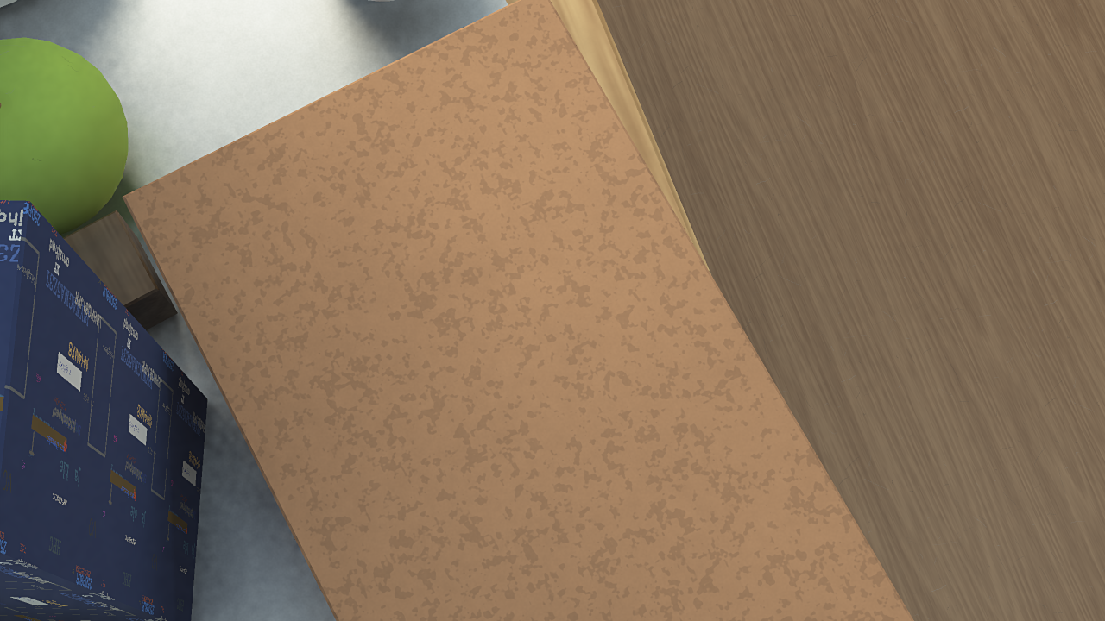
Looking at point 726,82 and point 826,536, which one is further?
point 726,82

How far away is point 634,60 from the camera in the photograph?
60.76 inches

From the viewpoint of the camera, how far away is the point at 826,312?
4.875ft

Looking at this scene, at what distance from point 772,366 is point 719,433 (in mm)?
991

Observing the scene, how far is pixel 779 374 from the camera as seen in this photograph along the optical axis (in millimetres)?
1472

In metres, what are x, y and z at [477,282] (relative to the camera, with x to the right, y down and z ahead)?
(-0.021, -0.008, 0.503)

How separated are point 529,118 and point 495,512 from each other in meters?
0.115

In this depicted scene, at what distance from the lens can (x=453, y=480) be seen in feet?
1.602

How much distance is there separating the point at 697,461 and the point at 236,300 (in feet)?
0.450

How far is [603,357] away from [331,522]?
88 mm

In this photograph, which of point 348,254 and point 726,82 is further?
point 726,82

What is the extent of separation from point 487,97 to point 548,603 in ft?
0.483

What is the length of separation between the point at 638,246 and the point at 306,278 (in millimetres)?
95

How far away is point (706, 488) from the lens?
19.21 inches

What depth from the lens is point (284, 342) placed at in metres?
0.498

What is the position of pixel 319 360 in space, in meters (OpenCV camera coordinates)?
(-0.065, 0.014, 0.497)

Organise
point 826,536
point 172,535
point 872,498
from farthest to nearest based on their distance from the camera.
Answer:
point 872,498 → point 172,535 → point 826,536

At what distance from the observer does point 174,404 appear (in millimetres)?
521

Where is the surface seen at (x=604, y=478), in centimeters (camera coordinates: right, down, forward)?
(1.4, 4.6, 48.9)

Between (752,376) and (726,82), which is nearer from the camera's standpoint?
(752,376)

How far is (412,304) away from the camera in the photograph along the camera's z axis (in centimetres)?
50.1

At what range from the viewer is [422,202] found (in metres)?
0.509

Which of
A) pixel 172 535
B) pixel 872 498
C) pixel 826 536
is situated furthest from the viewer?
pixel 872 498
